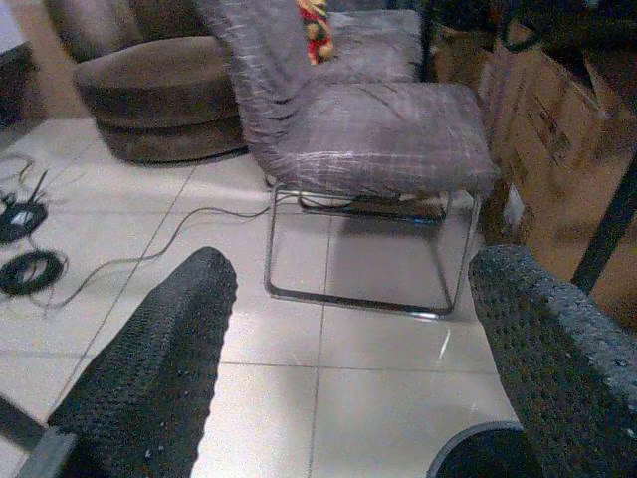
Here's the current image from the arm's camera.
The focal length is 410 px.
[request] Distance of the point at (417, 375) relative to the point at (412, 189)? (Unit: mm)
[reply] 414 millimeters
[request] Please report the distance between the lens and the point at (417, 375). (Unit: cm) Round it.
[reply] 88 centimeters
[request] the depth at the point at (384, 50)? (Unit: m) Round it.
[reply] 1.19 meters
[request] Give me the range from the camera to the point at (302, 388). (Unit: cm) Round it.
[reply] 87 centimeters
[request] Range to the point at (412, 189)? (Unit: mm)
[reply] 743 millimeters
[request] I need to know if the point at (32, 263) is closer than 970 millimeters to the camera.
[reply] no
